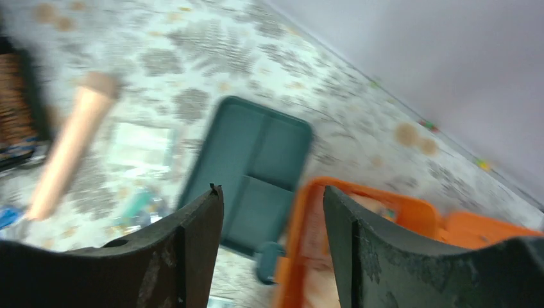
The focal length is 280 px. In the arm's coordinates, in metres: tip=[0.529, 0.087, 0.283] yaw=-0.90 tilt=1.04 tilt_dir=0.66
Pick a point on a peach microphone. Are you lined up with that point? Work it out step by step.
Peach microphone: pixel (95, 96)
Going straight down, the gripper lands at: (270, 198)
Error right in the picture ≈ -0.258 m
Error up in the picture ≈ 0.148 m
Picture right, in the arm's axes = (cos(yaw), sin(yaw)) = (cos(-0.90), sin(-0.90)) = (0.622, -0.783)
Picture up, in the arm's axes = (-sin(yaw), cos(yaw)) = (0.783, 0.622)
Move = error right × picture right + error up × picture up = -0.258 × (0.622, -0.783) + 0.148 × (0.783, 0.622) = (-0.045, 0.294) m
New position = tip + move = (0.529, 0.087) + (-0.045, 0.294) = (0.484, 0.381) m
Length of the move = √((-0.045)² + 0.294²) = 0.297 m
Lined up (within 0.02 m)? 0.297 ≥ 0.02, so no
